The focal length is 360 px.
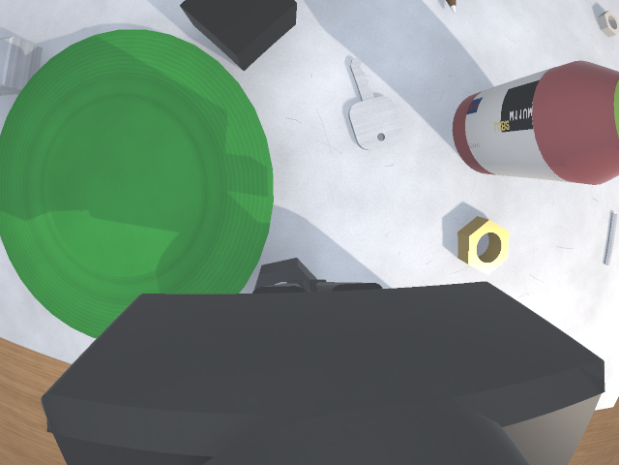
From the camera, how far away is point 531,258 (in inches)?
7.61

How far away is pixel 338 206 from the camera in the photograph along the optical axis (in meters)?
0.180

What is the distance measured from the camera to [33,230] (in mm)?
161

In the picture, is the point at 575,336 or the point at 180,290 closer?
the point at 180,290

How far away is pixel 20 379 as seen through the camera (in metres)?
0.874

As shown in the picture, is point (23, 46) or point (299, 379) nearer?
point (299, 379)

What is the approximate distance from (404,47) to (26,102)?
0.677 ft

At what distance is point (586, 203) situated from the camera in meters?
0.190

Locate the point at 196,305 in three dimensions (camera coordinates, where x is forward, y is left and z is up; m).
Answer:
(0.078, 0.026, -0.017)

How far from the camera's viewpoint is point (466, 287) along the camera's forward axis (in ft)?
0.289

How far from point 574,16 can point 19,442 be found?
1.817 metres

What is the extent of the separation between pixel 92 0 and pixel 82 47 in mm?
40

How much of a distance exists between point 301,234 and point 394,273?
54 millimetres

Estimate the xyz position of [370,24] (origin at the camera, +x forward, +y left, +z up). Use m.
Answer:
(0.164, -0.034, 0.107)

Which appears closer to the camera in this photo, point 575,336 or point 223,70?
point 223,70

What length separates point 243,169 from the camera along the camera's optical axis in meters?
0.161

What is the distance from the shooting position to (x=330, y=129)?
173 mm
